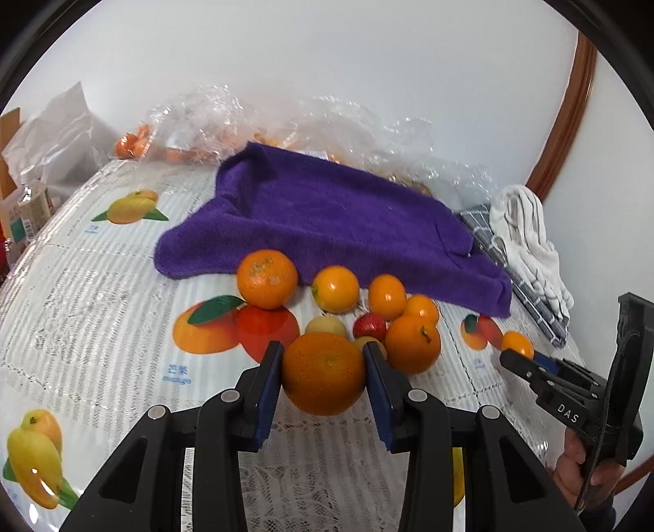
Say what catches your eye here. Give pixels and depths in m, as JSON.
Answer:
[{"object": "purple towel", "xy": [327, 217], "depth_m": 0.276}]

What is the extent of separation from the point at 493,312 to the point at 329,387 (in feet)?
0.862

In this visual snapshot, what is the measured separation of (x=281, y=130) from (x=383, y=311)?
1.006 ft

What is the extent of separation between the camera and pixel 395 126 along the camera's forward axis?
35.9 centimetres

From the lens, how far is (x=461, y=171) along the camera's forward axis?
37.1 centimetres

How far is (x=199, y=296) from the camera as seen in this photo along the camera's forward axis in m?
0.157

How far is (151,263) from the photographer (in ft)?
0.525

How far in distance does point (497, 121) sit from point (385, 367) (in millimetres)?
648

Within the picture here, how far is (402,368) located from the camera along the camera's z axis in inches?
6.10

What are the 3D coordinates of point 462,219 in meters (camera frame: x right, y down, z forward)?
(0.261, -0.121, 0.409)

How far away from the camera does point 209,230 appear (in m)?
0.160

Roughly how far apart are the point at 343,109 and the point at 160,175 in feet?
0.991

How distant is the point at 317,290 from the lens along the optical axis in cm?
17.5

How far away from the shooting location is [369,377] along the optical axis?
0.099 meters

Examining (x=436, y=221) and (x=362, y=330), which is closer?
(x=362, y=330)

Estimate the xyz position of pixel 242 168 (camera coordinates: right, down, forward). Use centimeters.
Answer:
(-8.5, -12.1, 23.3)

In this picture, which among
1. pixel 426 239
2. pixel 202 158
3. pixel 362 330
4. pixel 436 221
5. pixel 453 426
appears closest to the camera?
pixel 453 426

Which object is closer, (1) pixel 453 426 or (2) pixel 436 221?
(1) pixel 453 426
